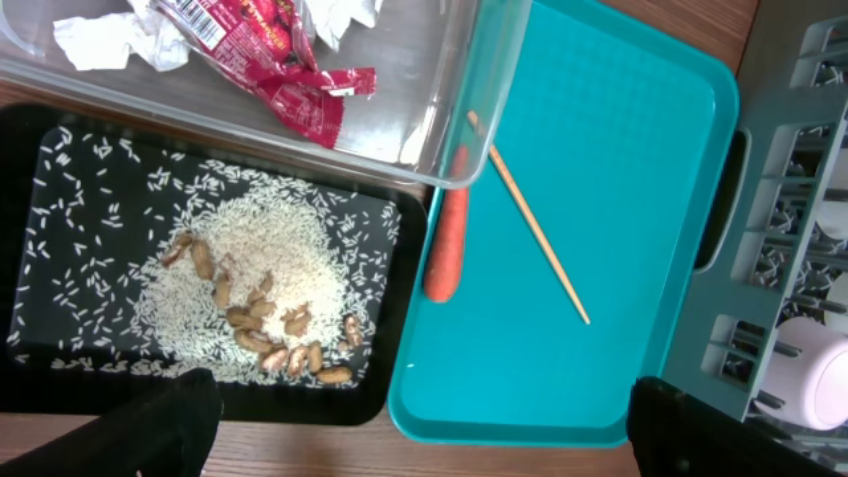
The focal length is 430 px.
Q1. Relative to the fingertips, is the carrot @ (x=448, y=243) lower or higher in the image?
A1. Higher.

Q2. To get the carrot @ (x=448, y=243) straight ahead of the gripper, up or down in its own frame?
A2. Down.

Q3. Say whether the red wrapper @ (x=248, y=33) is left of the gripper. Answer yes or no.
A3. Yes.

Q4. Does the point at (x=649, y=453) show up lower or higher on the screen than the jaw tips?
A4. Lower.

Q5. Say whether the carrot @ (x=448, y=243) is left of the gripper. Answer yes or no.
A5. No.

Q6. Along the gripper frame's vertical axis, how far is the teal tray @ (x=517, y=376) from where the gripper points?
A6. 0.233 m down.

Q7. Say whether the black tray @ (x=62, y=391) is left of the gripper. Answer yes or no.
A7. Yes.

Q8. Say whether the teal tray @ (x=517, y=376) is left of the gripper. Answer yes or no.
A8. No.

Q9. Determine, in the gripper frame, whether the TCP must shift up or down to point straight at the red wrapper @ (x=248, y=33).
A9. Up.

